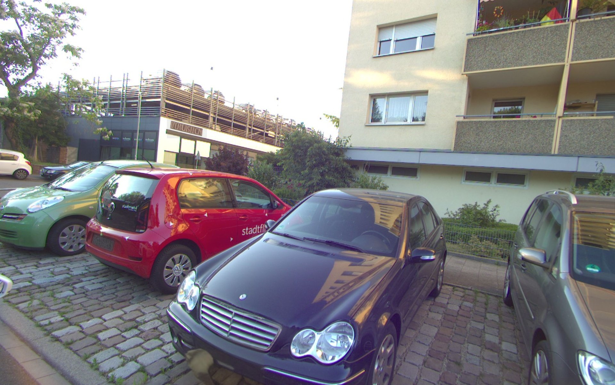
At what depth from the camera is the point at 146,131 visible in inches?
1126

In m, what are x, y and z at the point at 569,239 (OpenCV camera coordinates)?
(2.06, 0.29, 2.50)

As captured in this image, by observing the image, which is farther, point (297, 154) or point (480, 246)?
point (297, 154)

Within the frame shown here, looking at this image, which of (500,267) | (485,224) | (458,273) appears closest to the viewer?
(458,273)

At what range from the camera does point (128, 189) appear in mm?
3964

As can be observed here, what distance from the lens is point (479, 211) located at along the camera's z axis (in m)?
9.10

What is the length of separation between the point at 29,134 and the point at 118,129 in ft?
26.1

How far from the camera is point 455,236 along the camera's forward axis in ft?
28.4

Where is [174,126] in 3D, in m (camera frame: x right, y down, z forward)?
(-12.26, -6.52, 28.76)

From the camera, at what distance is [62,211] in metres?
4.87

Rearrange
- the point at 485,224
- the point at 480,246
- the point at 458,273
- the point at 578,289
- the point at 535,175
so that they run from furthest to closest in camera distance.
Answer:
the point at 535,175
the point at 485,224
the point at 480,246
the point at 458,273
the point at 578,289

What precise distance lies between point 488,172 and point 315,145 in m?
6.22

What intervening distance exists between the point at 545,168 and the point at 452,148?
286cm

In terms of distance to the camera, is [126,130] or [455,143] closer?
[455,143]

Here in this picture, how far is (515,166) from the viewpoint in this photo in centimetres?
982

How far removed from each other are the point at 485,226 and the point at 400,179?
4.08 meters

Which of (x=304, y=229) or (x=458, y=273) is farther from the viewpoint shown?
(x=458, y=273)

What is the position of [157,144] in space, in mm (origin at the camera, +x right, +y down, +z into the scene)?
(-13326, -4766, 27812)

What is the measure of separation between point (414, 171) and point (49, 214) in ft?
36.6

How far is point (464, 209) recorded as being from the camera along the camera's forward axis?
30.9 feet

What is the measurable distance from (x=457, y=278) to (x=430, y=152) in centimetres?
668

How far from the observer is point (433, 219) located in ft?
13.8

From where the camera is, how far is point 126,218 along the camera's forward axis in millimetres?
3812
